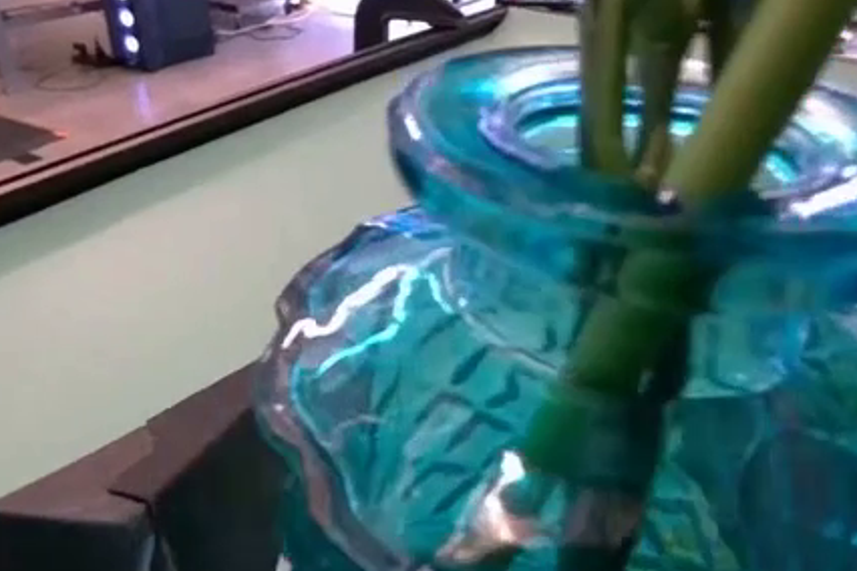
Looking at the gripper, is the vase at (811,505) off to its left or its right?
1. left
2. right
2.
